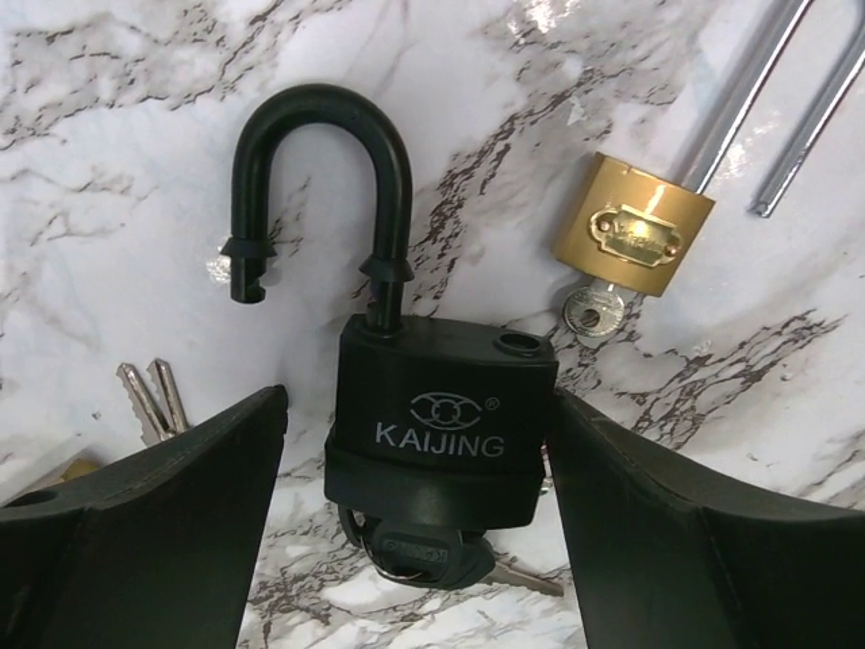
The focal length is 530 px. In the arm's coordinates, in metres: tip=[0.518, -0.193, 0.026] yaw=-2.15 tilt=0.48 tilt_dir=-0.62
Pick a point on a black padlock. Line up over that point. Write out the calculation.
Black padlock: pixel (439, 407)
Spot straight below the gripper: (413, 397)
Error right in the image ≈ 0.007 m
Error up in the image ≈ 0.011 m
Image right, in the arm's axes = (cos(yaw), sin(yaw)) = (cos(-2.15), sin(-2.15)) = (-0.547, -0.837)
Image up, in the arm's axes = (-sin(yaw), cos(yaw)) = (0.837, -0.547)
Move = error right * image right + error up * image up = 0.007 * (-0.547, -0.837) + 0.011 * (0.837, -0.547) = (0.005, -0.012) m
Target = tip + move = (0.518, -0.193) + (0.005, -0.012) = (0.523, -0.205) m
Distance to move = sqrt(0.005^2 + (-0.012)^2) = 0.013 m
Lined up before moving (within 0.02 m)? 0.013 < 0.02, so yes
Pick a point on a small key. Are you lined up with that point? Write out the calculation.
Small key: pixel (594, 315)
Spot straight below the gripper: (413, 397)
Error right in the image ≈ 0.049 m
Error up in the image ≈ 0.024 m
Image right, in the arm's axes = (cos(yaw), sin(yaw)) = (cos(-2.15), sin(-2.15)) = (-0.547, -0.837)
Image up, in the arm's axes = (-sin(yaw), cos(yaw)) = (0.837, -0.547)
Move = error right * image right + error up * image up = 0.049 * (-0.547, -0.837) + 0.024 * (0.837, -0.547) = (-0.007, -0.054) m
Target = tip + move = (0.518, -0.193) + (-0.007, -0.054) = (0.511, -0.247) m
Distance to move = sqrt((-0.007)^2 + (-0.054)^2) = 0.054 m
Lined up (within 0.02 m)? 0.054 >= 0.02, so no
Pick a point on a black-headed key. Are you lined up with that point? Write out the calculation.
Black-headed key: pixel (426, 552)
Spot straight below the gripper: (413, 397)
Error right in the image ≈ 0.003 m
Error up in the image ≈ -0.037 m
Image right, in the arm's axes = (cos(yaw), sin(yaw)) = (cos(-2.15), sin(-2.15)) = (-0.547, -0.837)
Image up, in the arm's axes = (-sin(yaw), cos(yaw)) = (0.837, -0.547)
Move = error right * image right + error up * image up = 0.003 * (-0.547, -0.837) + (-0.037) * (0.837, -0.547) = (-0.033, 0.018) m
Target = tip + move = (0.518, -0.193) + (-0.033, 0.018) = (0.485, -0.175) m
Distance to move = sqrt((-0.033)^2 + 0.018^2) = 0.038 m
Lined up (within 0.02 m)? 0.038 >= 0.02, so no
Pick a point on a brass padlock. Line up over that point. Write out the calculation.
Brass padlock: pixel (631, 223)
Spot straight below the gripper: (413, 397)
Error right in the image ≈ 0.052 m
Error up in the image ≈ 0.051 m
Image right, in the arm's axes = (cos(yaw), sin(yaw)) = (cos(-2.15), sin(-2.15)) = (-0.547, -0.837)
Image up, in the arm's axes = (-sin(yaw), cos(yaw)) = (0.837, -0.547)
Move = error right * image right + error up * image up = 0.052 * (-0.547, -0.837) + 0.051 * (0.837, -0.547) = (0.014, -0.071) m
Target = tip + move = (0.518, -0.193) + (0.014, -0.071) = (0.532, -0.264) m
Distance to move = sqrt(0.014^2 + (-0.071)^2) = 0.072 m
Lined up before moving (within 0.02 m)? 0.072 >= 0.02, so no
